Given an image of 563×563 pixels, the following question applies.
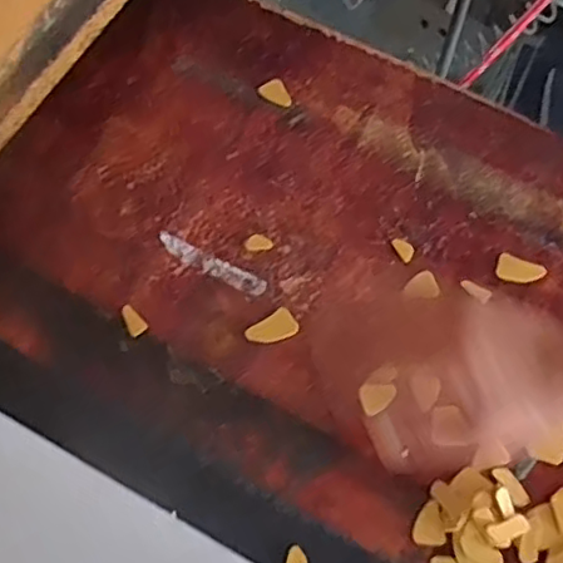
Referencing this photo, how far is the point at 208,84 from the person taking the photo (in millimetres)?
648

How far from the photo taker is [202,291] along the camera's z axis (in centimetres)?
56.0

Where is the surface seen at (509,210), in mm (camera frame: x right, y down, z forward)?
(186, -59, 606)

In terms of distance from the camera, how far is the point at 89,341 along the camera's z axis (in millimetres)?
538

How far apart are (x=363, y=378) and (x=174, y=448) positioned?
0.461 ft

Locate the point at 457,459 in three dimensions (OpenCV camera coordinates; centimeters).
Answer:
(12.0, 12.1, 51.3)

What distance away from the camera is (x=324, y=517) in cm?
50.4

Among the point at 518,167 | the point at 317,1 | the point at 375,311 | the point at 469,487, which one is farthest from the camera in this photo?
the point at 317,1

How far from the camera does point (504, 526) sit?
0.50 metres

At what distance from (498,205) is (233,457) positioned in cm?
29.5

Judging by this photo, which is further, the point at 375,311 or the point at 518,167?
the point at 518,167

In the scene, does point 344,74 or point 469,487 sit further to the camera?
point 344,74

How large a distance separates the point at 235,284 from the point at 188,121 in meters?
0.16

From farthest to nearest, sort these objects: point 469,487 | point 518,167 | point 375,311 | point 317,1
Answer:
point 317,1 → point 518,167 → point 375,311 → point 469,487

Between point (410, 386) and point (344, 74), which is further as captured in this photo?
point (344, 74)

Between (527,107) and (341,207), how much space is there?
3.556 feet

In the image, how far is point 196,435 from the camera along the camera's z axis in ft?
1.68

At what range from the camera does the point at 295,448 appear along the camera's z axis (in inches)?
20.52

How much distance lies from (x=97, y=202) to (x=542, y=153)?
37.4 centimetres

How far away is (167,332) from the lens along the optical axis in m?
0.54

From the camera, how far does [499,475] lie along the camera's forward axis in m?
0.52

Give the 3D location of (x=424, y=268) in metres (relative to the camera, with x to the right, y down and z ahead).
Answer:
(0.111, -0.010, 0.579)

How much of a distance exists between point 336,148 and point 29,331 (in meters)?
0.29
